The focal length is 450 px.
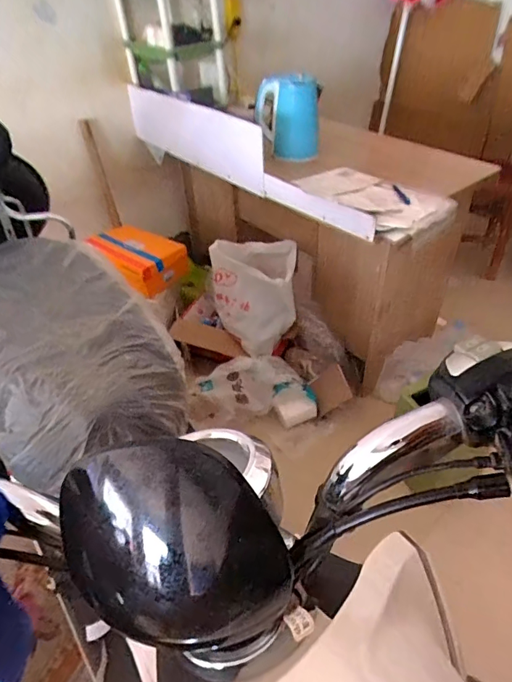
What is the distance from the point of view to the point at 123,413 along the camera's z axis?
684mm

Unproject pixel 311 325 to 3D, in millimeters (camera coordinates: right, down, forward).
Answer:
(190, -52, 1538)

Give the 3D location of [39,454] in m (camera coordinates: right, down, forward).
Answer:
(-0.340, 0.177, 0.701)

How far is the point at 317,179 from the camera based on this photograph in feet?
4.488

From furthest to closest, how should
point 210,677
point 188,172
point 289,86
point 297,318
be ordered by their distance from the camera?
point 188,172 > point 297,318 > point 289,86 > point 210,677

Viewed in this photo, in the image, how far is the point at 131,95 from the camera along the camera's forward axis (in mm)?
1704

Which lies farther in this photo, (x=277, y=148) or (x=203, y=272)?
(x=203, y=272)

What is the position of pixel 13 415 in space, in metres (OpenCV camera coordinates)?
(-0.386, 0.120, 0.713)

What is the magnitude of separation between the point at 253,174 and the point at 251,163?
0.100 feet

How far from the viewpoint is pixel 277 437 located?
158.3 centimetres

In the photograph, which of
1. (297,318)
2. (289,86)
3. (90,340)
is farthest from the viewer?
(297,318)

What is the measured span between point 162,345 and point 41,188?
0.572 metres

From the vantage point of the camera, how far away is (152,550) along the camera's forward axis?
0.278m

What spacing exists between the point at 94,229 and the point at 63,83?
1.639ft

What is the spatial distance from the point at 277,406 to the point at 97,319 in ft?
2.860

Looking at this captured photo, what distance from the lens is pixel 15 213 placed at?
39.03 inches

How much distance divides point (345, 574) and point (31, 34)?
5.728 ft

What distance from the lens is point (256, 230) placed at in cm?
191.8

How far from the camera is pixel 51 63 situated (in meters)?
1.482

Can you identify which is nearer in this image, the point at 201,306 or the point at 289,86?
the point at 289,86

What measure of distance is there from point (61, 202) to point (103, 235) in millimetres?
186

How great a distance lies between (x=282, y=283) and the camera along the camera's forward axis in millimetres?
1399

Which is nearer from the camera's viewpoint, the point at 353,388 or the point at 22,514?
the point at 22,514
